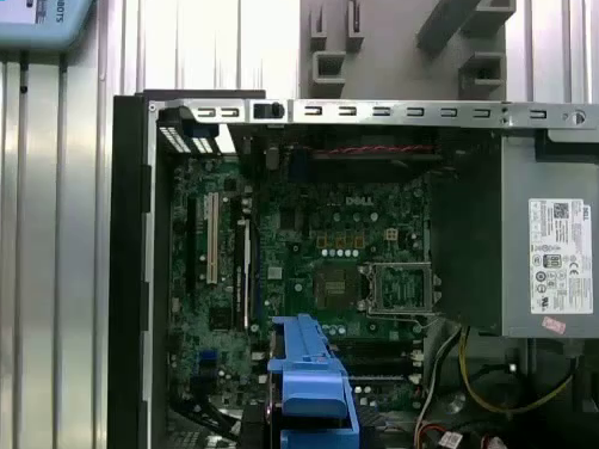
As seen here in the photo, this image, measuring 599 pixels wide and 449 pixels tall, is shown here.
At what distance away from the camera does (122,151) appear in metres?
0.301

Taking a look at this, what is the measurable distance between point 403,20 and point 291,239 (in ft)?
0.819

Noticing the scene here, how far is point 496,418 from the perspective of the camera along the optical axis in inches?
18.12

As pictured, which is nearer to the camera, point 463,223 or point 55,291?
point 463,223

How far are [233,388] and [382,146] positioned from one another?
261mm

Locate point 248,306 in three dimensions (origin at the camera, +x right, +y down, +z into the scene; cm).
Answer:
(-4.9, 7.8, 44.9)

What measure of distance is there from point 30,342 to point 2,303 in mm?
48

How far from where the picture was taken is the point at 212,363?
44.2 cm

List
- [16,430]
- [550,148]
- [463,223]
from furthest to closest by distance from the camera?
[16,430], [463,223], [550,148]

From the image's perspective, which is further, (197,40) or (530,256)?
(197,40)

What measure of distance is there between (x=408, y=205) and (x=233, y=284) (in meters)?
0.185

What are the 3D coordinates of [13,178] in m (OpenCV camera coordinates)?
(-0.290, -0.047, 0.466)

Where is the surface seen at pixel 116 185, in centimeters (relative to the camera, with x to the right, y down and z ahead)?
(-11.7, -2.5, 29.9)

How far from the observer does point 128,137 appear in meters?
0.303

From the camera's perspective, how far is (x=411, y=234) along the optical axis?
18.21 inches

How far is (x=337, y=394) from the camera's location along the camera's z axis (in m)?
0.127

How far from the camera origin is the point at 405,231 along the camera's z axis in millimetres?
463

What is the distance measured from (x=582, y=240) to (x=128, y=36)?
0.449m

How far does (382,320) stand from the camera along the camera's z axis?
45.6 centimetres

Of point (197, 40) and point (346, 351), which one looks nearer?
point (346, 351)

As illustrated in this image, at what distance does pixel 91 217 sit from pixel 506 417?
0.455 meters

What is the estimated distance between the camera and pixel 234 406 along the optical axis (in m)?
0.439

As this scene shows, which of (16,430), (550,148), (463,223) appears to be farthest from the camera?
(16,430)
